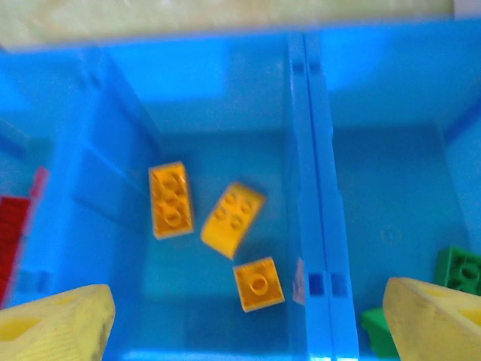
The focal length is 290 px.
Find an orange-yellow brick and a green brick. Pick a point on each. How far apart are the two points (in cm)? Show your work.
Orange-yellow brick: pixel (239, 204), depth ≈ 25.1 cm
Green brick: pixel (371, 323), depth ≈ 20.9 cm
Offset across the image ≈ 12.6 cm
Depth offset = 25.1 - 20.9 = 4.2 cm
Total distance = √(offset across the image² + depth offset²) = √(12.6² + 4.2²) = 13.3 cm
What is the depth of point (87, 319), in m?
0.080
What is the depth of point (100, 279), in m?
0.197
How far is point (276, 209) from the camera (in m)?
0.263
